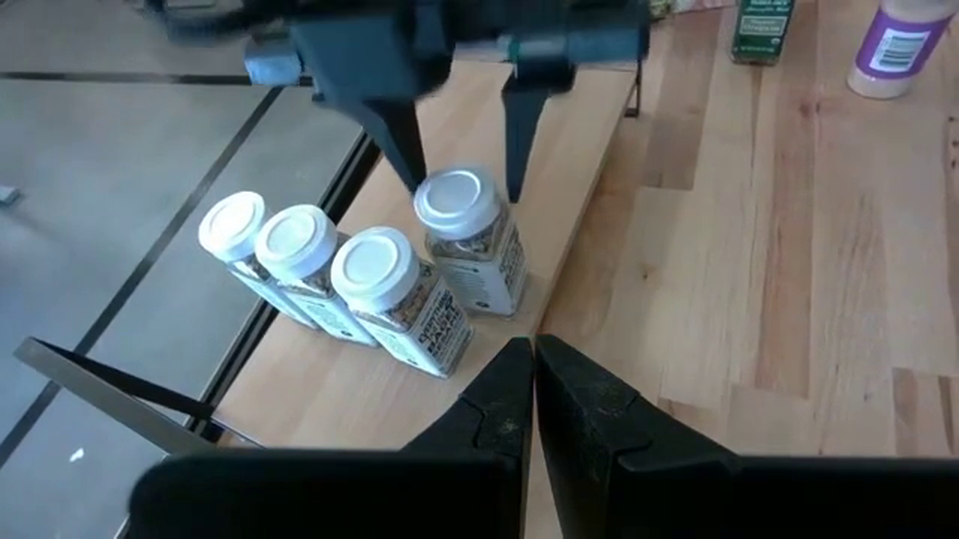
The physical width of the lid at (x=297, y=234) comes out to 4.3 centimetres.
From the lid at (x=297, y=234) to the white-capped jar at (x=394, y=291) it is 7.4 centimetres.
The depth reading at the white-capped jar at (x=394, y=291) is 23.9 centimetres.
